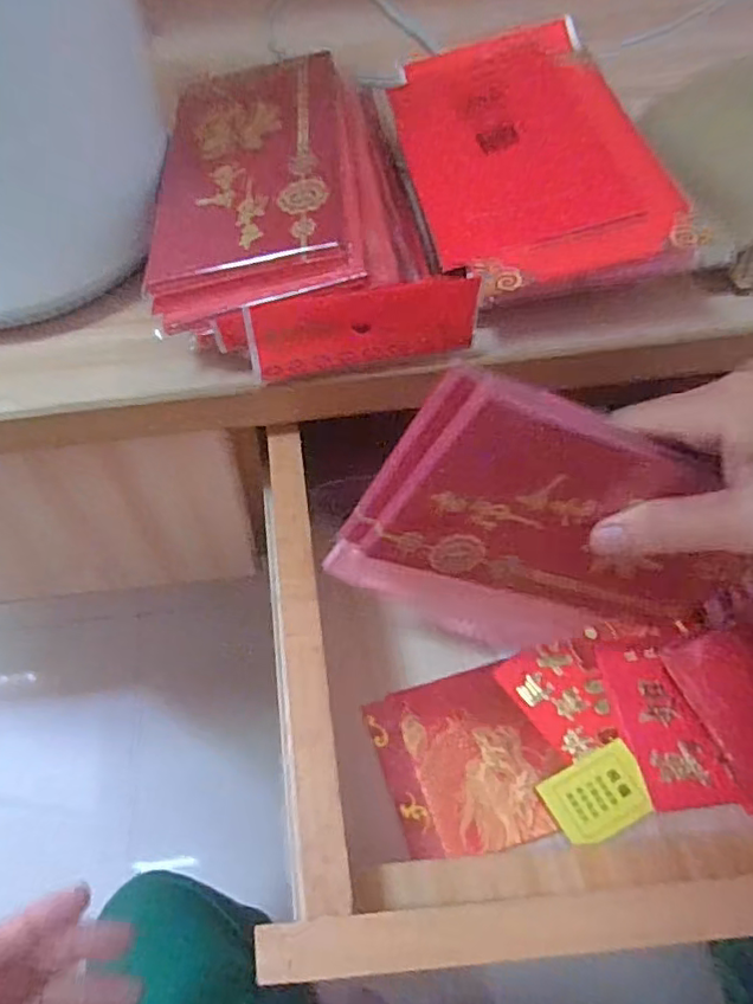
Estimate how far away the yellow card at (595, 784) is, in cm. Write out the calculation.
Edge pixels: (552, 818), (640, 767)
True size ≈ 5.2 cm
Apparent size = sqrt((640 - 552)^2 + (818 - 767)^2) = 102 px
Focal length ≈ 660 px
Distance = focal length * true size / apparent size = 660 * 5.2 / 102 = 33.6 cm
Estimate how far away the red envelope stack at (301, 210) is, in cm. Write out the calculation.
Edge pixels: (158, 321), (421, 250)
True size ≈ 13.2 cm
Apparent size = sqrt((421 - 158)^2 + (321 - 250)^2) = 272 px
Distance = focal length * true size / apparent size = 660 * 13.2 / 272 = 32.0 cm
